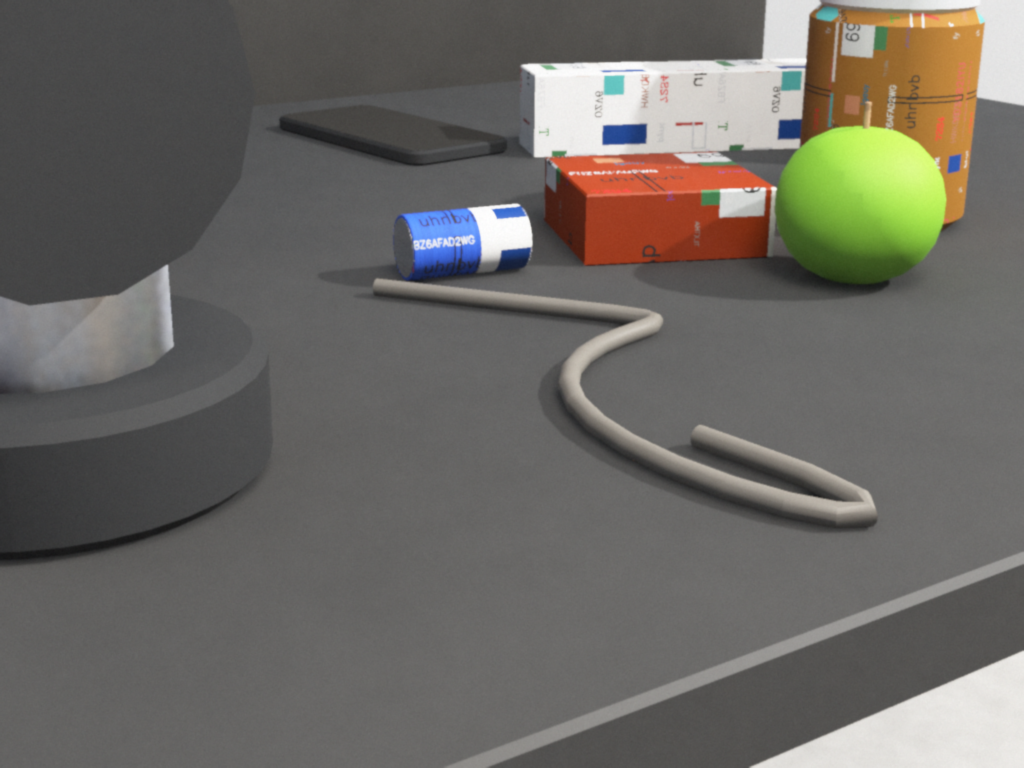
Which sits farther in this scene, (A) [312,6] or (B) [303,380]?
(A) [312,6]

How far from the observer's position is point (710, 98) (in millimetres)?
837

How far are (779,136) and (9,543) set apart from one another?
586mm

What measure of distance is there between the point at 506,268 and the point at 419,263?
0.131ft

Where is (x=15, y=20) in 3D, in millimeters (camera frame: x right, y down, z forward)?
(-109, -80, 334)

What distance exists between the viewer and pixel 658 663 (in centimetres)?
32.6

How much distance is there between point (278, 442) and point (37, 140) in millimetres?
127

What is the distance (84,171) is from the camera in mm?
352

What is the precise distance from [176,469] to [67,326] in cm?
4.5

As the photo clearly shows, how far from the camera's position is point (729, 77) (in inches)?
32.87

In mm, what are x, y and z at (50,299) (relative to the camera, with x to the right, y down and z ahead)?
(-109, -20, 357)

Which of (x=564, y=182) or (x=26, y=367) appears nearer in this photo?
(x=26, y=367)

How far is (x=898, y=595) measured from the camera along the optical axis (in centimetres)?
35.6

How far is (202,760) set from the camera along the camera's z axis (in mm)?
290

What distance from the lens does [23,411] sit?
1.202 ft

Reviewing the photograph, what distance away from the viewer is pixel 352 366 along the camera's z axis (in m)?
0.505

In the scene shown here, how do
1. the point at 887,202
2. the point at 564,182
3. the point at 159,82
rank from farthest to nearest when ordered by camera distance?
the point at 564,182
the point at 887,202
the point at 159,82
